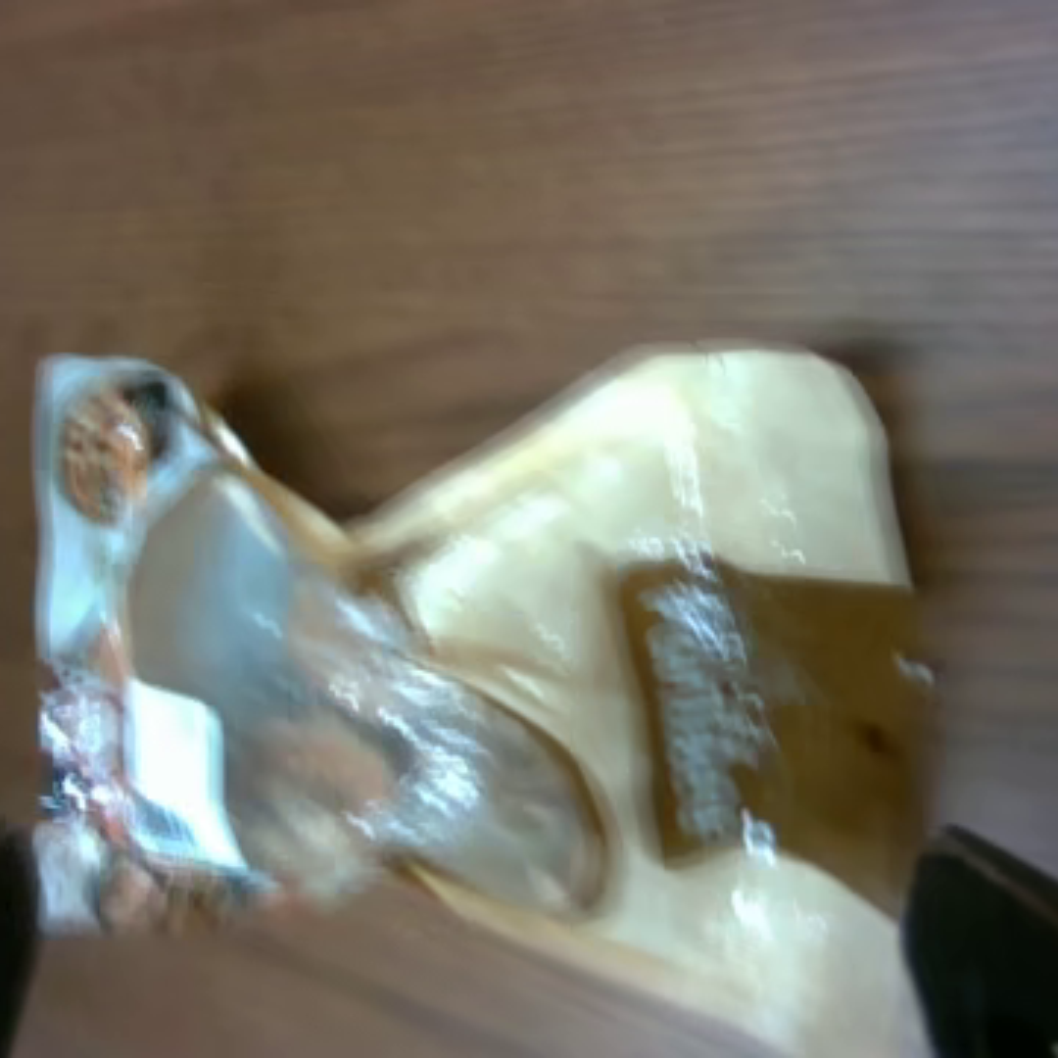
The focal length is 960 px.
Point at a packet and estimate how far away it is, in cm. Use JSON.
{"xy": [609, 618], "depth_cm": 19.6}
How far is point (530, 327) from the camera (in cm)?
23.0
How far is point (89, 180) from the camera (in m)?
0.295
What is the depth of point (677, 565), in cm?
19.1
